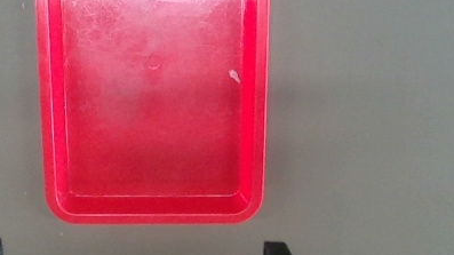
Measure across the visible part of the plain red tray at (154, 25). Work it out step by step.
Real size ≈ 26.5 cm
Edges: (40, 82), (265, 82)
Size in pixels = 265 − 40 = 225 px
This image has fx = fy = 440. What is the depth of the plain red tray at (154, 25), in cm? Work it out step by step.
Distance = focal length × real size ÷ size in pixels = 440 × 26.5 ÷ 225 = 51.8 cm
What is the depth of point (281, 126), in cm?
55.3
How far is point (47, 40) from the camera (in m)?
0.51
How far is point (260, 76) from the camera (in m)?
0.52
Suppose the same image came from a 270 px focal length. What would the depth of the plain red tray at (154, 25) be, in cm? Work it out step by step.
Distance = focal length × real size ÷ size in pixels = 270 × 26.5 ÷ 225 = 31.8 cm
